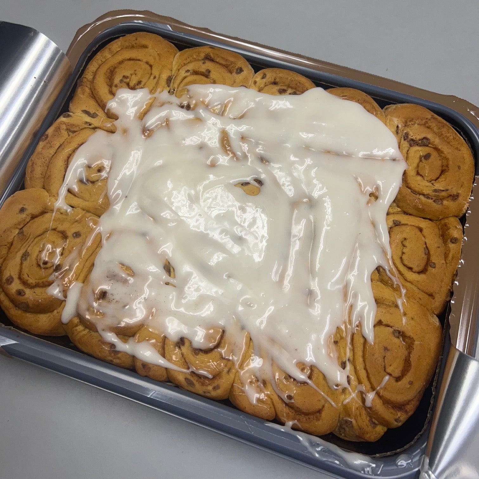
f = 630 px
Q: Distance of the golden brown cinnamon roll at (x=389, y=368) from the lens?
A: around 17.8 inches
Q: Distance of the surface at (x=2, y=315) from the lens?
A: around 19.0 inches
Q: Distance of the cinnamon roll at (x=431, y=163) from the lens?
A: around 19.1 inches
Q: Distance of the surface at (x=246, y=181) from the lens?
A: around 19.1 inches
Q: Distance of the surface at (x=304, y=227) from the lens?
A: around 18.6 inches
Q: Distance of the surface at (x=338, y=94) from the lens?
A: around 19.8 inches
